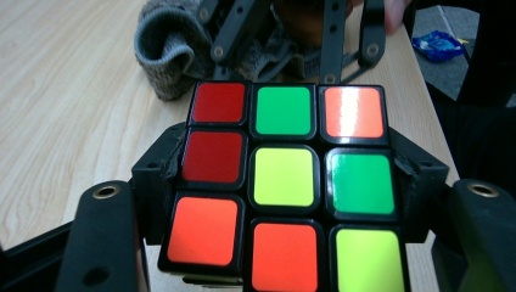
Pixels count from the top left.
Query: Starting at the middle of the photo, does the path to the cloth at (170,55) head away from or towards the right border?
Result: Away from.
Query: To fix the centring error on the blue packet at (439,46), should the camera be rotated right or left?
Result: Right.
